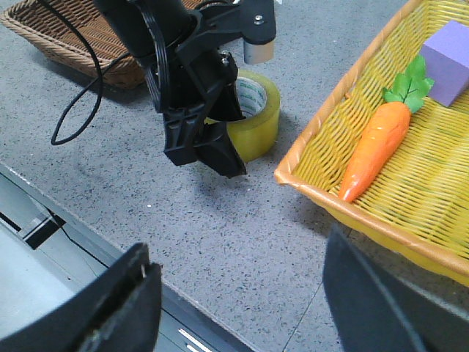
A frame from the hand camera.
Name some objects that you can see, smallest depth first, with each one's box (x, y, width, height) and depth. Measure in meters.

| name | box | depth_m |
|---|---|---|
| yellow woven basket | [275, 0, 194, 286] | 0.342 |
| orange toy carrot | [338, 56, 96, 146] | 0.363 |
| purple block | [420, 21, 49, 85] | 0.390 |
| brown wicker basket | [0, 0, 202, 89] | 0.521 |

